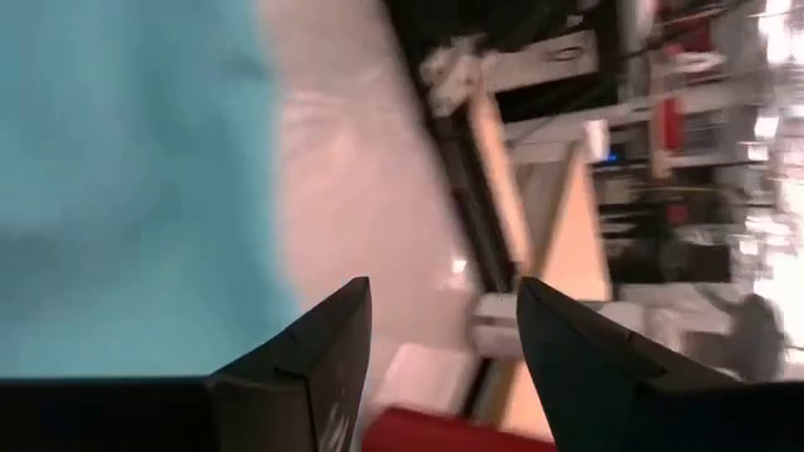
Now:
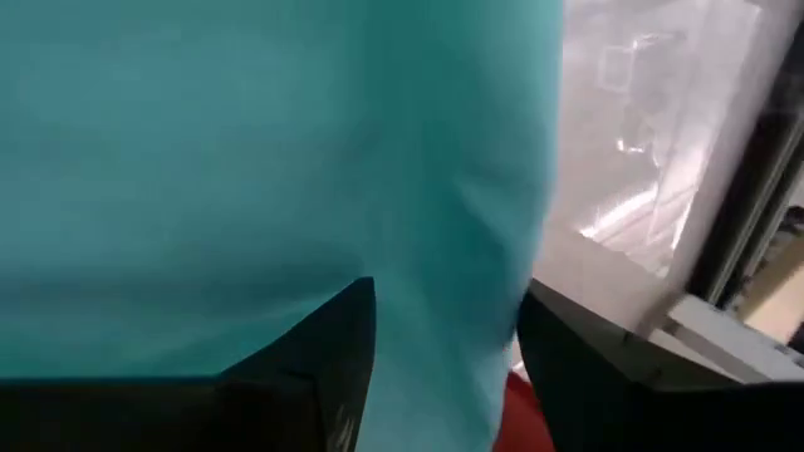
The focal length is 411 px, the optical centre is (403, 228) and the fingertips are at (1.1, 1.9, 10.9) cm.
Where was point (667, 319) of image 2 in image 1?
[481, 315]
